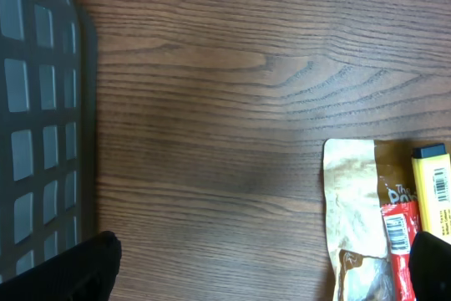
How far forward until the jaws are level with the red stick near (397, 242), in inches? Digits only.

3.7

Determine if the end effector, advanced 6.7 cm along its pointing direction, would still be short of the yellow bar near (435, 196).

Yep

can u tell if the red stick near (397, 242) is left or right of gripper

right

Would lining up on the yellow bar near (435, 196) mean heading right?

Yep

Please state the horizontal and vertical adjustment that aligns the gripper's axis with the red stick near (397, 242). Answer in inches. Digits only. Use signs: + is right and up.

(4.4, -3.6)

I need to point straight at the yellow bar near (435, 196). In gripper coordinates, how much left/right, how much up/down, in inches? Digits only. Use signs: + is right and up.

(5.3, -1.9)

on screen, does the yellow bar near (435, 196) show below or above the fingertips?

Above

